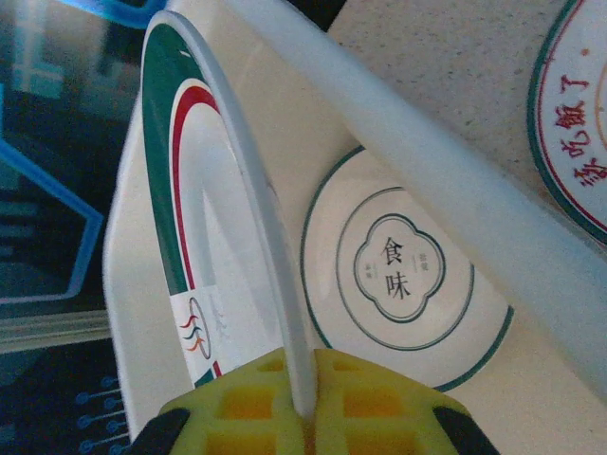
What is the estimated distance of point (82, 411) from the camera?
589 millimetres

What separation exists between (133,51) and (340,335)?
0.300 metres

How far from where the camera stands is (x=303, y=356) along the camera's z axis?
69 millimetres

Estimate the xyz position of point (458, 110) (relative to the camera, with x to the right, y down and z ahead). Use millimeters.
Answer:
(106, -83, 253)

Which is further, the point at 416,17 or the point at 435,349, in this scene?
the point at 416,17

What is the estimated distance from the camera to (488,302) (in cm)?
22.1

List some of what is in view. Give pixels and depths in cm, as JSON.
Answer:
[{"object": "grey sign", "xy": [398, 275], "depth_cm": 26.8}, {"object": "green-and-red plate", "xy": [204, 218], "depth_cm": 16.1}]

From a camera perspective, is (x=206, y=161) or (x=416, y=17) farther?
(x=416, y=17)

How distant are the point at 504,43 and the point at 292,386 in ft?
0.831

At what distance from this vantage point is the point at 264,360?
0.082 metres

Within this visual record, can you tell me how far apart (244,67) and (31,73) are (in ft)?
0.707

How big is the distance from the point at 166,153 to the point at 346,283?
0.616ft

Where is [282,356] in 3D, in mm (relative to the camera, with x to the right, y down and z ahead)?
(-5, 28, 84)

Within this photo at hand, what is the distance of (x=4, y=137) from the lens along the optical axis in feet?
1.128

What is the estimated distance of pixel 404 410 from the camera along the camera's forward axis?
0.208 feet

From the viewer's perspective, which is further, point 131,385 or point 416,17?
point 416,17

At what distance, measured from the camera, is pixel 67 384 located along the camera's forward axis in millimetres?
600

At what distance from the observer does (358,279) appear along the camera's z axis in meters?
0.298
